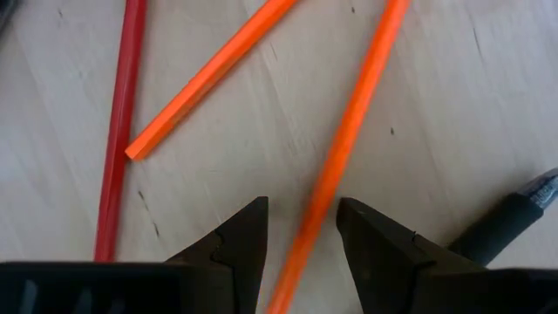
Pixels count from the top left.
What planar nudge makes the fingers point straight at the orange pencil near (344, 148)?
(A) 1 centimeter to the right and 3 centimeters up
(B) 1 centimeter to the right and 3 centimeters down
(A)
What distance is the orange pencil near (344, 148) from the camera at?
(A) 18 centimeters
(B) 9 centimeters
(B)
